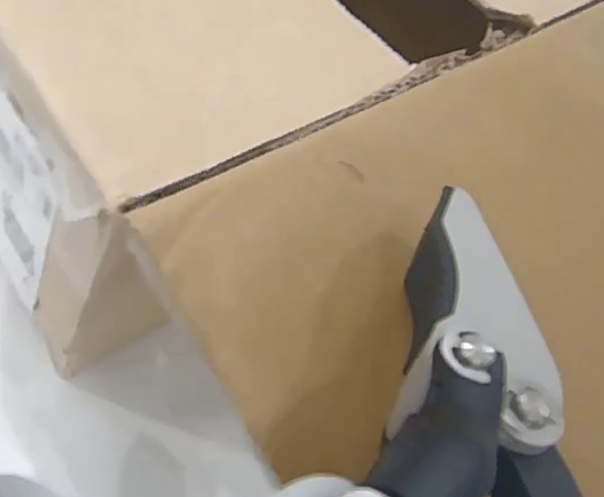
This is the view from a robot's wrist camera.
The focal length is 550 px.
> What's the distance from my viewpoint to the surface at <586, 58>?
21.1 centimetres
> What's the distance from my viewpoint to the surface at <298, 267>?
12.9 centimetres
> Which of the surface at <361, 198> and the surface at <138, 359> is at the front, depth-wise?
The surface at <361, 198>
> Quick one: depth of the surface at <323, 443>?
12.1 centimetres
> What's the range from the camera to the surface at <164, 489>?
24.4 centimetres
